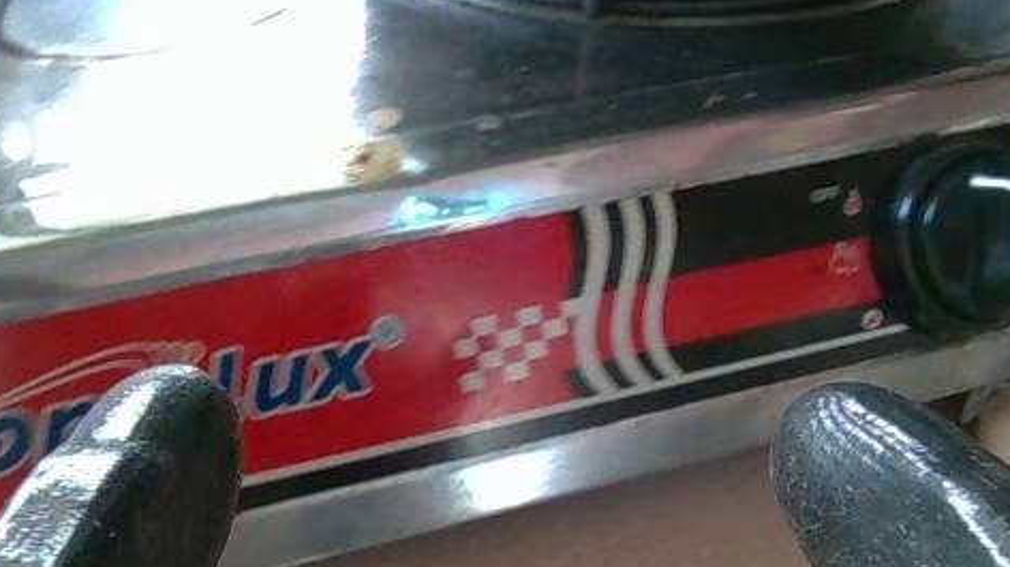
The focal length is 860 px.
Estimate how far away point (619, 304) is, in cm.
21.1
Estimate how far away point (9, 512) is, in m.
0.069
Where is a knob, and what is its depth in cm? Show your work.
Pixel: (978, 234)
Opposite edges: (947, 146), (991, 320)
Size in the image = √((991 − 947)² + (320 − 146)²) = 179 px
Physical size ≈ 4.7 cm
Depth = focal length × physical size / size in the image = 860 × 4.7 / 179 = 22.6 cm
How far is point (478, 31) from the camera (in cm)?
26.2
